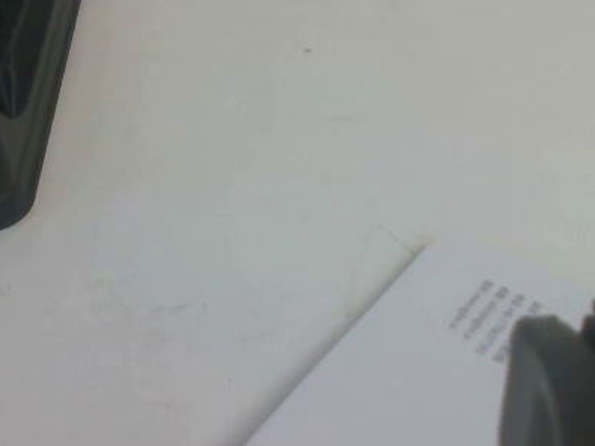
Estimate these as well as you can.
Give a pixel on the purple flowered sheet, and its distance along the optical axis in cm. This image doesn't seem to have a purple flowered sheet in it.
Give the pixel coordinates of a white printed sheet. column 386, row 440
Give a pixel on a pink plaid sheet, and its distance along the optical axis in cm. I can't find the pink plaid sheet in this picture.
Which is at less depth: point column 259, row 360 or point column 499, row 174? The closer one is point column 259, row 360.
